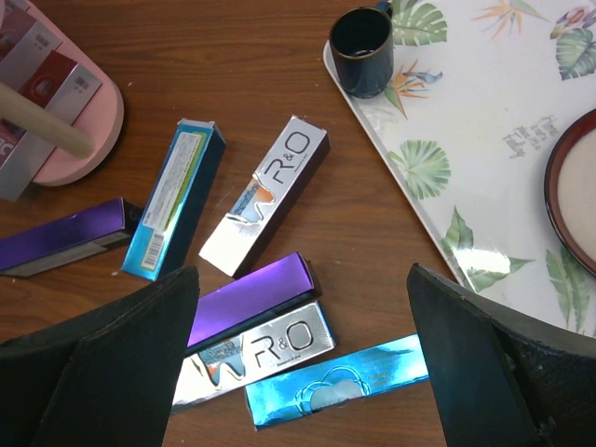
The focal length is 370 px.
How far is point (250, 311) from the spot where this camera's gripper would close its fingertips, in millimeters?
220

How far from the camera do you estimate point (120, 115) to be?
1.592 ft

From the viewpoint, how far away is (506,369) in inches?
2.98

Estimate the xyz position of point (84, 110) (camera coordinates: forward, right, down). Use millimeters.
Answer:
(489, -298, -161)

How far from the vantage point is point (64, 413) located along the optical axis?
0.229ft

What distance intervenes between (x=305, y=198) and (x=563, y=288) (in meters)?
0.27

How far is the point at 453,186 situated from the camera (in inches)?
15.22

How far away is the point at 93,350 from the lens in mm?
79

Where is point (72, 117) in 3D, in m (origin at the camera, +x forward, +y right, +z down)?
(0.481, -0.309, -0.148)

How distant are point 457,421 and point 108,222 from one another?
0.41 m

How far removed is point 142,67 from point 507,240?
527mm

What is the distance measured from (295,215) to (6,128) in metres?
0.38

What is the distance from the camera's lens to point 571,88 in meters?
0.39

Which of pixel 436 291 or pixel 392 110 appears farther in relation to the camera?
pixel 392 110

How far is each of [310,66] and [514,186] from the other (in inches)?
11.09

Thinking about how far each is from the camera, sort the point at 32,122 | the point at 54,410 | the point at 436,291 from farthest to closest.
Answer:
the point at 32,122
the point at 436,291
the point at 54,410

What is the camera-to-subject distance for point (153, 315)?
108mm

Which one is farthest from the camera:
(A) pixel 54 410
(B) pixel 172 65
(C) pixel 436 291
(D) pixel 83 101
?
(B) pixel 172 65

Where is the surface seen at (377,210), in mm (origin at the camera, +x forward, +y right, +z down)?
(403, 79, -20)

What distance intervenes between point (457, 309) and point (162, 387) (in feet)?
0.30

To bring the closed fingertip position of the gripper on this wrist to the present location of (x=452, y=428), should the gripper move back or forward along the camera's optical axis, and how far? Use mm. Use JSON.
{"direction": "back", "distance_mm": 44}

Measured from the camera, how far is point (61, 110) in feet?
1.52

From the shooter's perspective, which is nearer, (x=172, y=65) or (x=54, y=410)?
(x=54, y=410)

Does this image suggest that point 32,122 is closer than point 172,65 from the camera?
Yes

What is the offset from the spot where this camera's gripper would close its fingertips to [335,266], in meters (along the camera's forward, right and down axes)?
(0.247, 0.034, 0.023)

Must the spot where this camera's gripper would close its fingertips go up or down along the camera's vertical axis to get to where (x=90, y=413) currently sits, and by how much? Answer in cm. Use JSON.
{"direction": "down", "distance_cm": 2.2}

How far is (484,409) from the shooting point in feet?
0.28
